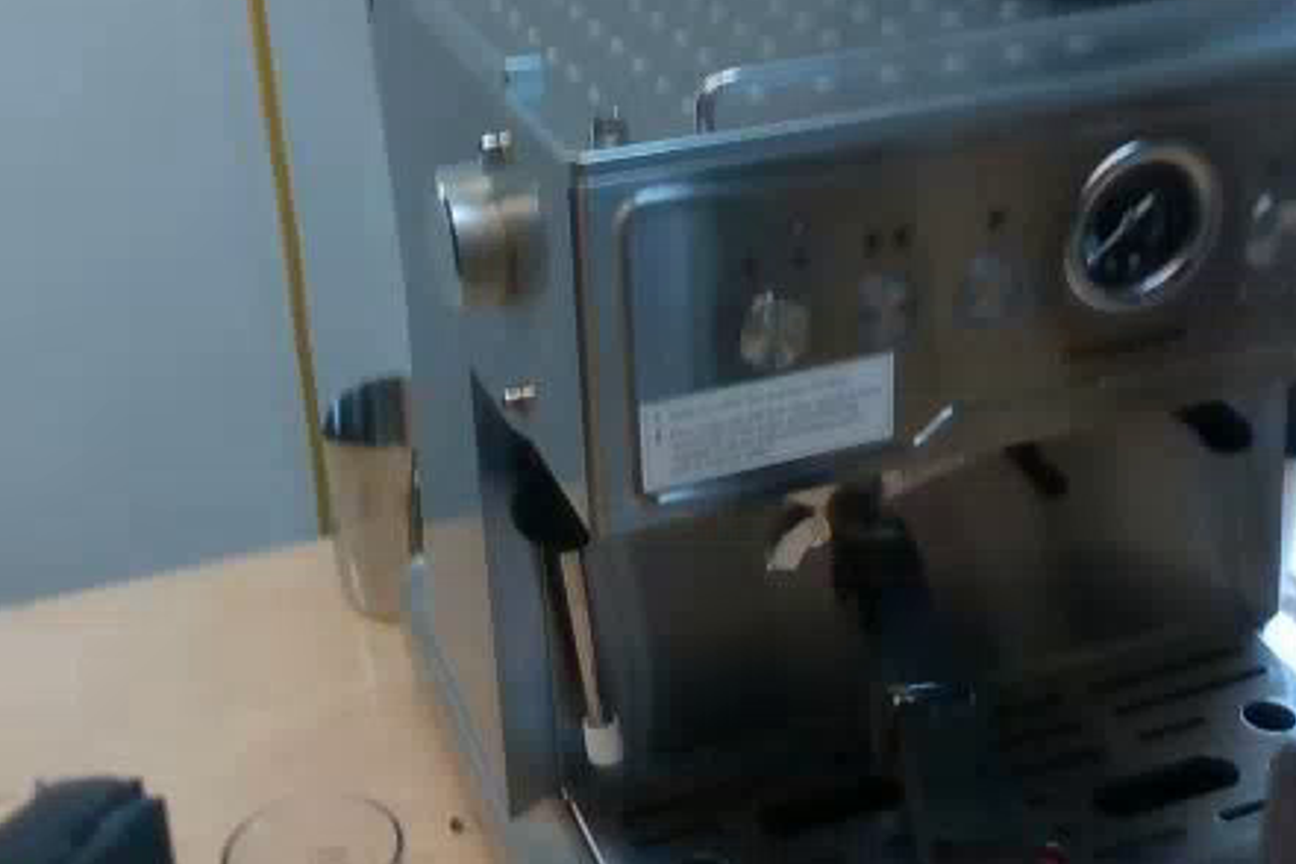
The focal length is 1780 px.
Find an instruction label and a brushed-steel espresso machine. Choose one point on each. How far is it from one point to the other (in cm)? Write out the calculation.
Instruction label: at (780, 418), depth ~ 45.0 cm
Brushed-steel espresso machine: at (891, 233), depth ~ 43.5 cm
Offset across the image ~ 5.2 cm
Depth offset = 45.0 - 43.5 = 1.5 cm
Straight-line distance = sqrt(offset across the image**2 + depth offset**2) = sqrt(5.2**2 + 1.5**2) = 5.4 cm
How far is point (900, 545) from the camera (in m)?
0.492
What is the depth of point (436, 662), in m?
0.710
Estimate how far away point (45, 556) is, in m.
1.106
